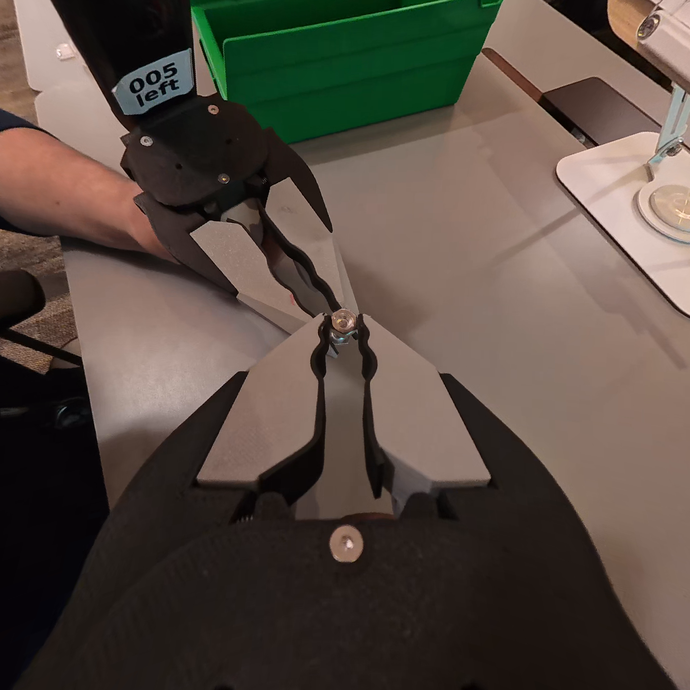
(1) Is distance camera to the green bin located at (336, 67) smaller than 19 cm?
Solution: No
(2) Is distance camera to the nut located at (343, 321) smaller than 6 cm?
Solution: No
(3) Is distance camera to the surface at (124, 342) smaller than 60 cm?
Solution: Yes
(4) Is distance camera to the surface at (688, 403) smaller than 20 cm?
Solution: No
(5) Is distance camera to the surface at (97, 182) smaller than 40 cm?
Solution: Yes
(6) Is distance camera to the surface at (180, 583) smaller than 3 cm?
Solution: No
